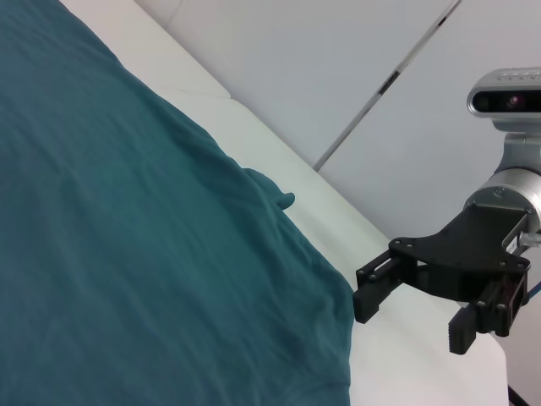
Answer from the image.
Question: Which is farther out, the surface at (20, 387) or the surface at (225, 157)?
A) the surface at (20, 387)
B) the surface at (225, 157)
Answer: B) the surface at (225, 157)

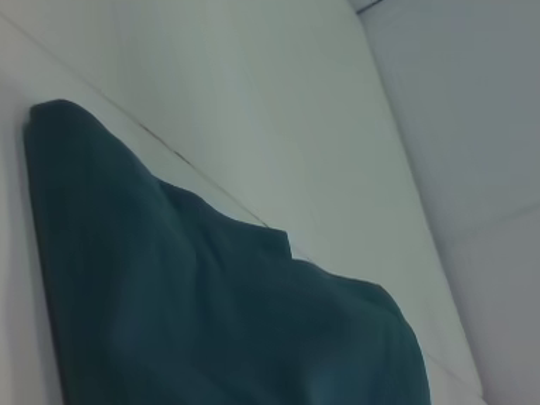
Question: Which is farther out, the surface at (62, 91) or the surface at (491, 219)?
A) the surface at (491, 219)
B) the surface at (62, 91)
Answer: A) the surface at (491, 219)

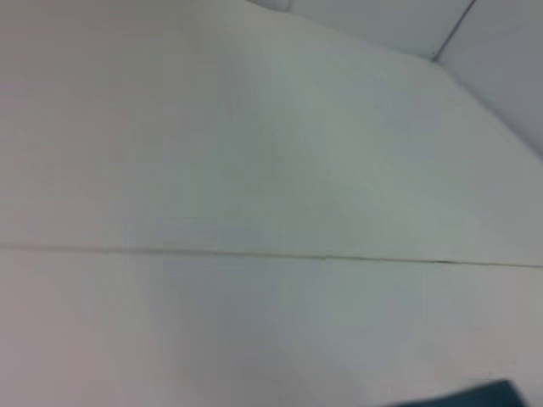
Question: Which is farther out, the surface at (157, 283) or the surface at (81, 361)?
A) the surface at (81, 361)
B) the surface at (157, 283)
Answer: B) the surface at (157, 283)

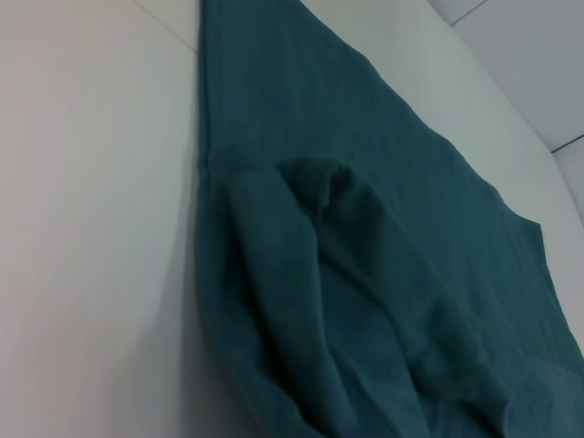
Question: Which is farther out, the surface at (206, 385) or the surface at (530, 12)?
A) the surface at (530, 12)
B) the surface at (206, 385)
Answer: A) the surface at (530, 12)

